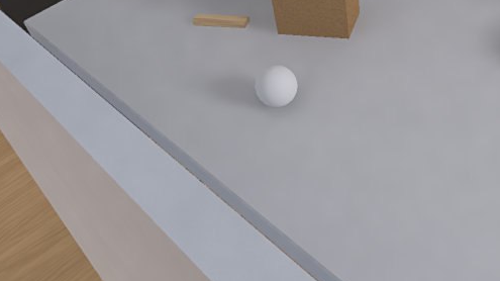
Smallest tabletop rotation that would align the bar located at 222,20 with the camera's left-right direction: 21°
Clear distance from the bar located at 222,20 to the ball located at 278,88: 0.132 m
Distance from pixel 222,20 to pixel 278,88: 0.196 m
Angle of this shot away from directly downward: 46°
